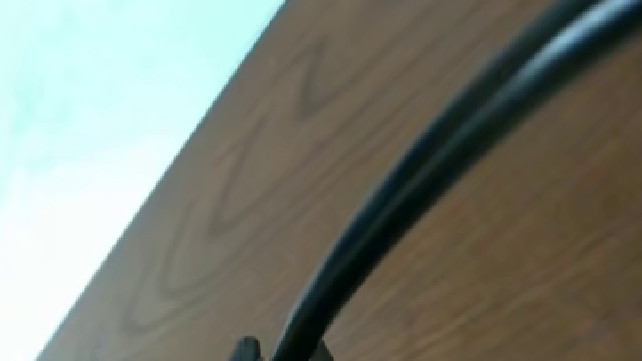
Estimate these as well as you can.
Need depth of the point at (433, 9) from the camera.
(a) 5.9 inches
(b) 8.4 inches
(c) 4.2 inches
(d) 11.8 inches
d
Which is closest to the camera between the point at (482, 249) and the point at (128, 105)?
(a) the point at (128, 105)
(b) the point at (482, 249)
b
Looking at this photo, what's the depth of the point at (589, 139)?
(a) 24.3 inches
(b) 14.6 inches
(c) 40.4 inches
(d) 8.8 inches
d
Quick check: how far is the point at (128, 105) from the point at (482, 249)?
(a) 5.3 inches
(b) 8.2 inches
(c) 3.4 inches
(d) 12.8 inches
d
